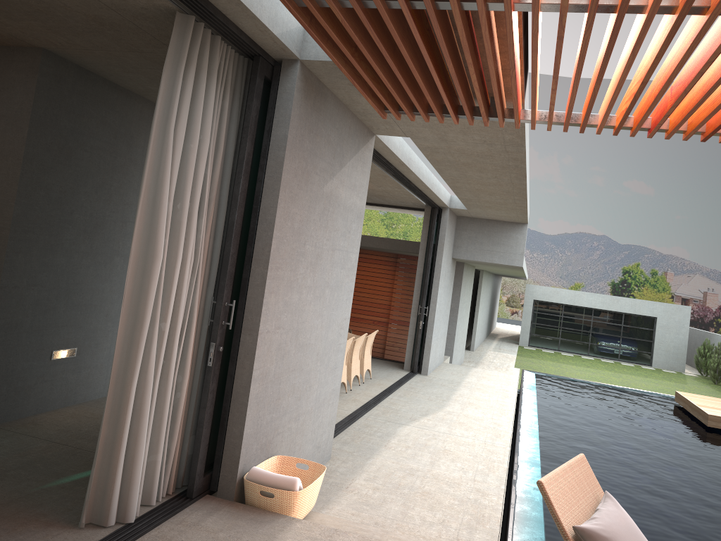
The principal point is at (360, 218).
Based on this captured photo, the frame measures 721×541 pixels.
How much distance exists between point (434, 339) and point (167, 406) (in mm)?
9048

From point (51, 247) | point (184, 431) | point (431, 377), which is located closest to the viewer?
point (184, 431)

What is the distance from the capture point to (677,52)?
9.74 feet

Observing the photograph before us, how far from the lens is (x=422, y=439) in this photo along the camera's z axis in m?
7.35

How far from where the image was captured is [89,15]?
397cm

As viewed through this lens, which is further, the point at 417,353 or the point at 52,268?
the point at 417,353

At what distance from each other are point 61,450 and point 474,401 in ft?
23.0

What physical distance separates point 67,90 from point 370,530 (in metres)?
4.15

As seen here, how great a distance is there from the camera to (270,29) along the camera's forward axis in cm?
378

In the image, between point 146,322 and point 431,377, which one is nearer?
point 146,322

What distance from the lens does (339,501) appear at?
5.10m

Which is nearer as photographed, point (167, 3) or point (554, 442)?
point (167, 3)

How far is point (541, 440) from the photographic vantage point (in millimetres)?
8131

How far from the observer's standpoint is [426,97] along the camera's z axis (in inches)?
160

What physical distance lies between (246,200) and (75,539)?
2173mm

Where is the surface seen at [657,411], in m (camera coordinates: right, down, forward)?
(5.53, 3.59, 11.56)

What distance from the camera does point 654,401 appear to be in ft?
41.6

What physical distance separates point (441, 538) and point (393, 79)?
11.1 ft

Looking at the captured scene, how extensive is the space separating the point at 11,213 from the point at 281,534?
10.2ft

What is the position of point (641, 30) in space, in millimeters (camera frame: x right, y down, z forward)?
(1183, -791, 2623)

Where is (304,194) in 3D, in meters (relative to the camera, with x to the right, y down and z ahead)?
(-0.42, -0.18, 4.65)

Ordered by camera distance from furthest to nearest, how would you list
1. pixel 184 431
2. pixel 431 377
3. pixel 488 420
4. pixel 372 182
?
pixel 431 377, pixel 372 182, pixel 488 420, pixel 184 431

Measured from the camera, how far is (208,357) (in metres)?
4.02
